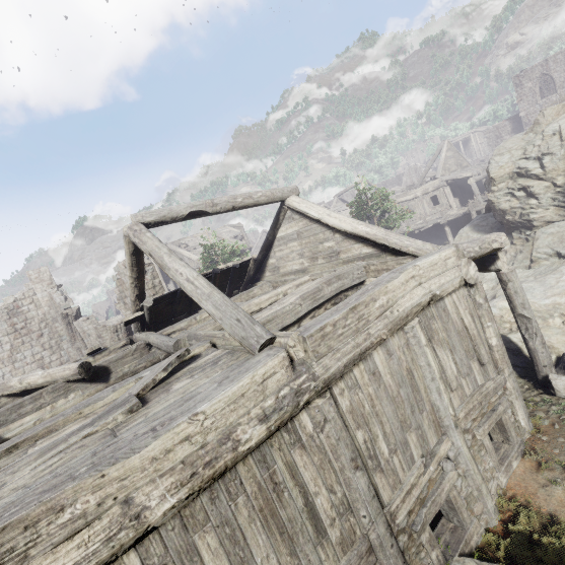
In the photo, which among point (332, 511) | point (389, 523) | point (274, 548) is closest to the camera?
point (274, 548)

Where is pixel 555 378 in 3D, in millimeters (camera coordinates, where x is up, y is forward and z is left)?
(-2457, 8362, -6883)

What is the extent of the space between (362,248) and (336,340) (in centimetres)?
441

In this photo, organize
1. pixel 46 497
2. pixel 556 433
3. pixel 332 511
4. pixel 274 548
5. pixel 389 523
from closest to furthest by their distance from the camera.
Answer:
pixel 46 497
pixel 274 548
pixel 332 511
pixel 389 523
pixel 556 433

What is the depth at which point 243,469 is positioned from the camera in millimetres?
3735

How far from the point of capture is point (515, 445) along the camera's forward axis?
720 cm

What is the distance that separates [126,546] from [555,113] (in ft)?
64.4

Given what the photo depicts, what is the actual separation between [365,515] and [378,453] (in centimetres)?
84

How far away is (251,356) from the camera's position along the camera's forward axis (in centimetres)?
477

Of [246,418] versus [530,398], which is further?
[530,398]

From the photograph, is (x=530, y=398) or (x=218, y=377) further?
(x=530, y=398)

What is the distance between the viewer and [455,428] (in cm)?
591

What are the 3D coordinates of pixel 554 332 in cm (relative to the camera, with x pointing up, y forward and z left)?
(-146, 963, -785)

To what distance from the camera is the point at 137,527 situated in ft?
9.61

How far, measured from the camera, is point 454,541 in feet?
18.6

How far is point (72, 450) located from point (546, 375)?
10.7 metres

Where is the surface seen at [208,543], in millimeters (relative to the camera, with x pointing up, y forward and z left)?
(-2821, 3369, 805)

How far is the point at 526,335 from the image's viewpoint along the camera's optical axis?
28.2ft

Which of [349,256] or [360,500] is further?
[349,256]

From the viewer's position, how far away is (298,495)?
13.2 ft

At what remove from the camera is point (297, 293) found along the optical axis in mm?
7590

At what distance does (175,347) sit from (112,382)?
261 cm

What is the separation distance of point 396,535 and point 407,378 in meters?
2.32
